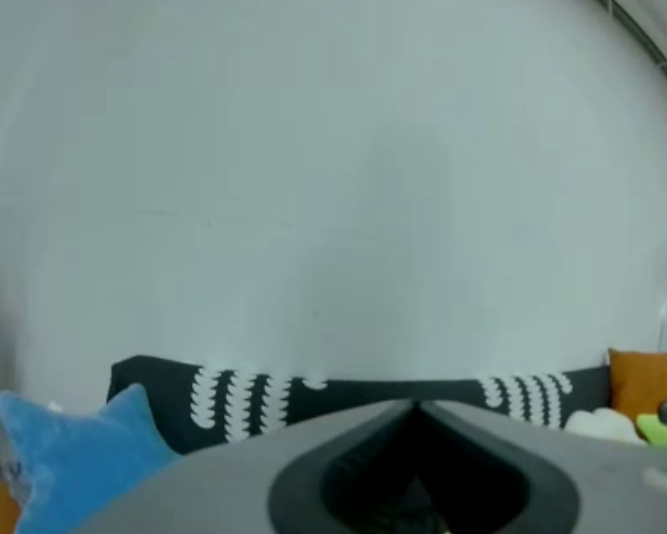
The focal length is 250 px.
(1) is the surface at x=335, y=244 further away than 9 in from cam
(a) No (b) Yes
Solution: b
(2) Give me the depth of the surface at x=436, y=223.
(a) 9.8 in (b) 14.1 in (c) 6.8 in (d) 20.4 in
Solution: d
(3) Is the surface at x=195, y=403 less than 8.7 in away from where the picture was taken?
(a) No (b) Yes
Solution: a
(4) What depth does the camera see the surface at x=583, y=90 at?
(a) 21.5 in (b) 11.4 in
Solution: a
(5) How far is the surface at x=632, y=142 to the surface at x=331, y=85?
(a) 49.6 in (b) 105.8 in
Solution: a
(6) The surface at x=201, y=254 closer than 40 in to the lens?
(a) No (b) Yes
Solution: b
(7) Give me the depth of the surface at x=331, y=85.
(a) 20.7 in (b) 37.7 in
Solution: a
(8) How far back from the lens is the surface at x=632, y=142?
(a) 21.4 in (b) 40.9 in
Solution: a
